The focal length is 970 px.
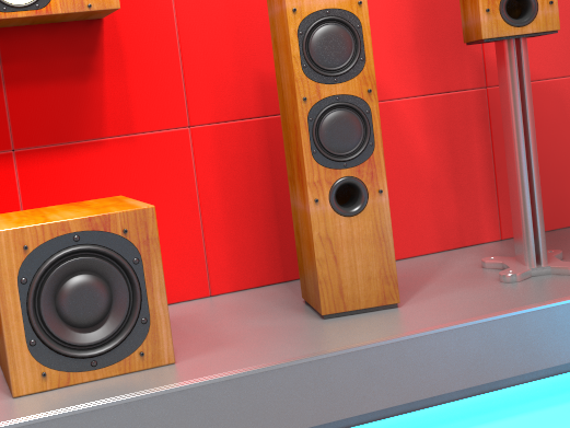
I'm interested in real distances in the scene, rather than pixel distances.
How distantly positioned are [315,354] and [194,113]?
3.10 feet

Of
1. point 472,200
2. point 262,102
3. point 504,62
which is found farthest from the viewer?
point 472,200

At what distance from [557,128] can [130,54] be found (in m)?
1.45

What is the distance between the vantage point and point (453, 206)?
3120mm

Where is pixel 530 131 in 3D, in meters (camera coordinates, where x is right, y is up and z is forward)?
(0.65, 0.22, 2.60)

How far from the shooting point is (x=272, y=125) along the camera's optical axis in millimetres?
2873

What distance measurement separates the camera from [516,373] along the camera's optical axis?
7.56 ft

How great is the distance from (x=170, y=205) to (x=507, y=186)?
44.6 inches

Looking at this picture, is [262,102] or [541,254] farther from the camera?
[262,102]

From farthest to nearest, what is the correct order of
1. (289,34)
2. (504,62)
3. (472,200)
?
1. (472,200)
2. (504,62)
3. (289,34)

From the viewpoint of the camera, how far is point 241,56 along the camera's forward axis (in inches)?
111

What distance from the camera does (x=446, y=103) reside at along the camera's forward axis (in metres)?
3.08

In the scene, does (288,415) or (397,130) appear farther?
(397,130)

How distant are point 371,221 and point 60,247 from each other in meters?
0.78

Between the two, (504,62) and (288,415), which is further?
(504,62)

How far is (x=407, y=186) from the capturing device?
10.0 feet

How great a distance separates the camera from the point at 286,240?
2919 millimetres

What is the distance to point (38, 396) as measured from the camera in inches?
80.7

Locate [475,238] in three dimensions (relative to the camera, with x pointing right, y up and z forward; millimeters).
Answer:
(614, -77, 3161)

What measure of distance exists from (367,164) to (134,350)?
730 millimetres

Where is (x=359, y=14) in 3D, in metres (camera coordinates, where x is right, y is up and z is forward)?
(0.18, 0.49, 2.36)

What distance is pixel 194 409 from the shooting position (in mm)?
2019

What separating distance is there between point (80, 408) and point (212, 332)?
1.82ft
